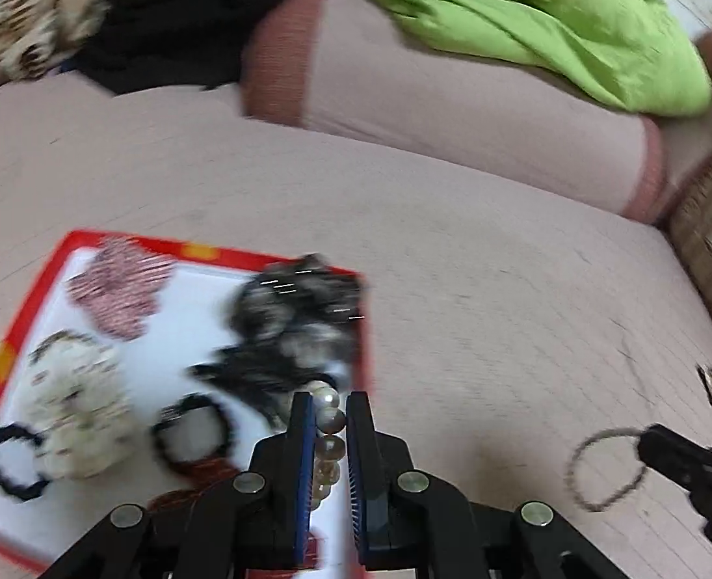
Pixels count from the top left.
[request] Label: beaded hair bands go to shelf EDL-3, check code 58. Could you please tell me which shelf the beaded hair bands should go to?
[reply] Shelf EDL-3.
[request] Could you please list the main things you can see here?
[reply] There is a red-rimmed white tray of hair ties and beaded bands, a cushion, a green cloth, a black cloth and a thin loop on a pale pinkish cover.
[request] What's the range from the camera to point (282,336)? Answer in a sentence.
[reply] Its depth is about 0.259 m.
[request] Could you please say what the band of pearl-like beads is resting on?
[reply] The white tray with a red rim.
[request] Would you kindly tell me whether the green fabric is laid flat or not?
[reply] No, it is crumpled.
